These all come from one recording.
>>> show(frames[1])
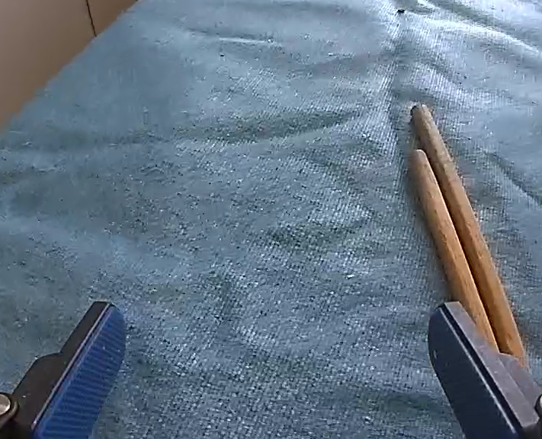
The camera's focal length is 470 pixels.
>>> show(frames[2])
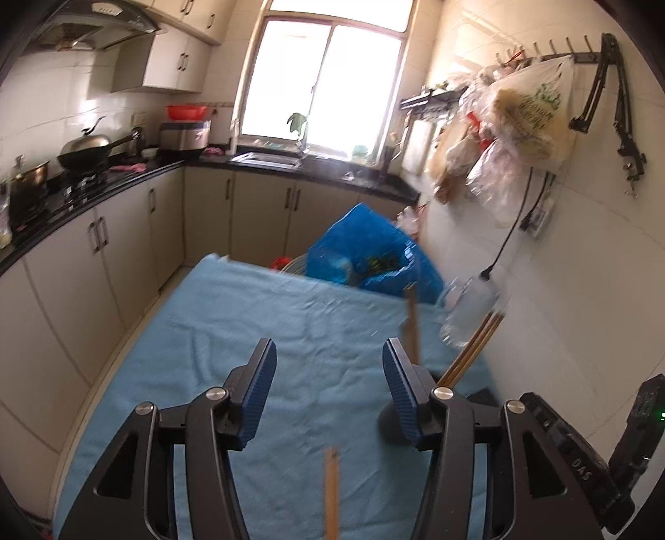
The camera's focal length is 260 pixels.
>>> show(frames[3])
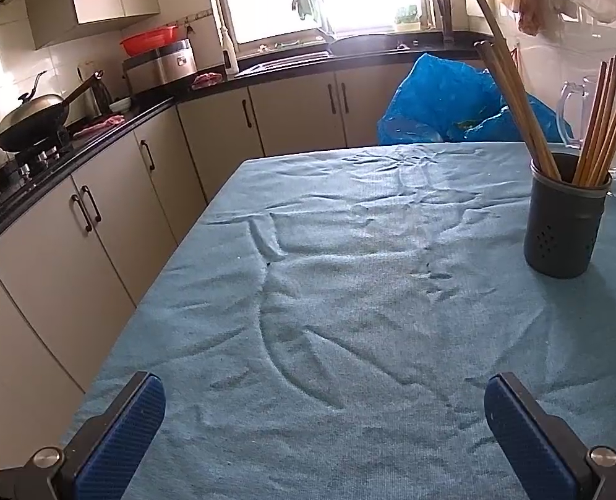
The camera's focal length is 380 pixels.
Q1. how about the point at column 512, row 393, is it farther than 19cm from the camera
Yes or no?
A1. No.

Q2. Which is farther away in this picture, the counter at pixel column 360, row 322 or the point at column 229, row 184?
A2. The point at column 229, row 184.

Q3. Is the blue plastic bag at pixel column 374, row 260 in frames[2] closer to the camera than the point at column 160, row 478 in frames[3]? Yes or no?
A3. No.

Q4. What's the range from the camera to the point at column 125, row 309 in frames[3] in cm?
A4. 119.7cm.

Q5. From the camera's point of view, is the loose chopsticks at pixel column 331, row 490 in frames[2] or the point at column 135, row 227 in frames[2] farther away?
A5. The point at column 135, row 227 in frames[2].

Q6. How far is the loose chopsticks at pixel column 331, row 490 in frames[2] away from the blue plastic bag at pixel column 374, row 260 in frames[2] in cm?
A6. 74.4cm.

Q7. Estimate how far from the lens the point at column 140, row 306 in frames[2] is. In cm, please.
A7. 114.9cm.

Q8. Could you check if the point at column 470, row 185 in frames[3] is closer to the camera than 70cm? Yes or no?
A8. Yes.

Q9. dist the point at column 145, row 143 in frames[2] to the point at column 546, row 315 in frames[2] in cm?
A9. 214.8cm.

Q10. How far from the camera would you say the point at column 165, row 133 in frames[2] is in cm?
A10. 113.2cm.

